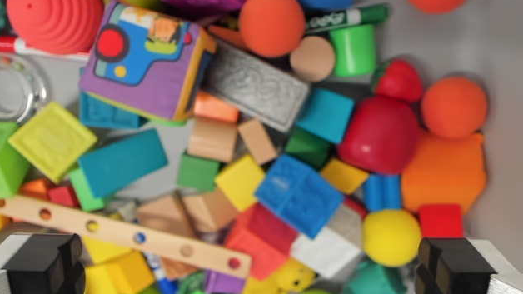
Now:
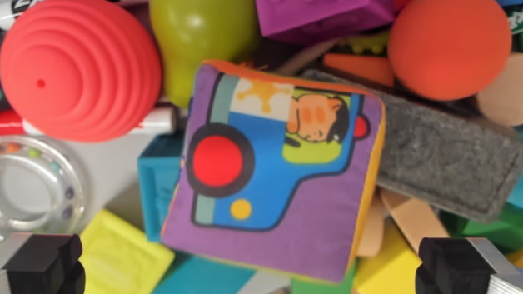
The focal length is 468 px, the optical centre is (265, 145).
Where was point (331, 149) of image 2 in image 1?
[170, 47]
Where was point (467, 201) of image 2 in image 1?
[274, 117]
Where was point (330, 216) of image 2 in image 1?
[167, 83]
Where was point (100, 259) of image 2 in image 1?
[48, 130]
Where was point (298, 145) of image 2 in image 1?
[153, 42]
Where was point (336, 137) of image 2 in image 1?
[173, 41]
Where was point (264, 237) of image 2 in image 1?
[131, 89]
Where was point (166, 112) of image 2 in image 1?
hidden
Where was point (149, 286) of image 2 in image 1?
[77, 154]
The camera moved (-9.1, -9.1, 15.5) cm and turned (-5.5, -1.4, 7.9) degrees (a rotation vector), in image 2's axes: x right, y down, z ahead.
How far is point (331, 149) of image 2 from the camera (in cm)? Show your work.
Match in image 1: (170, 47)
Lens distortion: small
Corrected for the turn = (170, 47) rotated by (5.5, 1.4, -7.9) degrees = (164, 13)
Shift in x = 164 - 331 = -167 px
Pixels from centre = 164 - 265 = -101 px
Depth = (focal length * move right - pixels from centre * move ahead) / shift = (468 * (-9.1) - (-101) * 15.5) / (-167) = (-4258.8 - (-1565.5)) / (-167) = -2693.3 / (-167) = 16.1 cm
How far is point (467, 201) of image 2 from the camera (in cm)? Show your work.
Match in image 1: (274, 117)
Lens distortion: small
Corrected for the turn = (274, 117) rotated by (5.5, 1.4, -7.9) degrees = (278, 70)
Shift in x = 278 - 467 = -189 px
Pixels from centre = 278 - 265 = 13 px
Depth = (focal length * move right - pixels from centre * move ahead) / shift = (468 * (-9.1) - 13 * 15.5) / (-189) = (-4258.8 - 201.5) / (-189) = -4460.3 / (-189) = 23.6 cm
